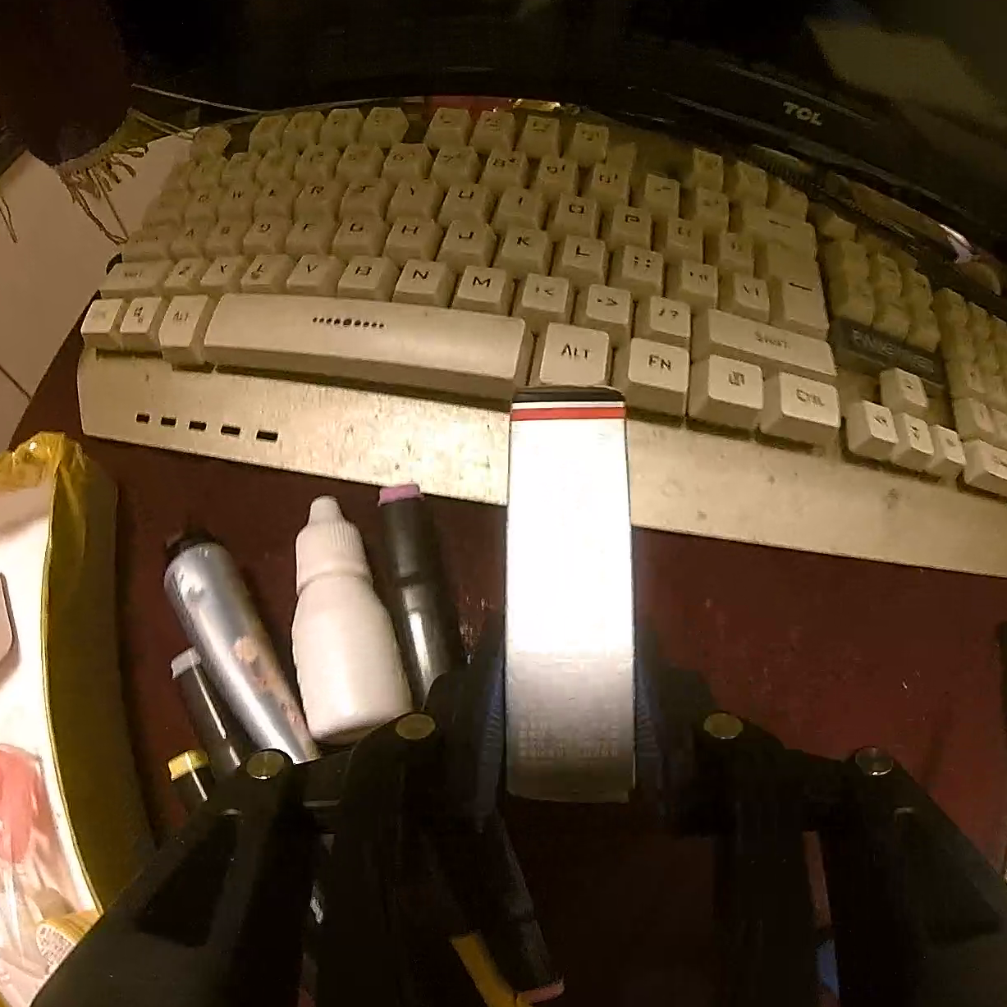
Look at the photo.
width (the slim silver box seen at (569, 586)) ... 2.6 cm
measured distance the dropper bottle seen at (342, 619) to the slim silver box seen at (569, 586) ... 5.2 cm
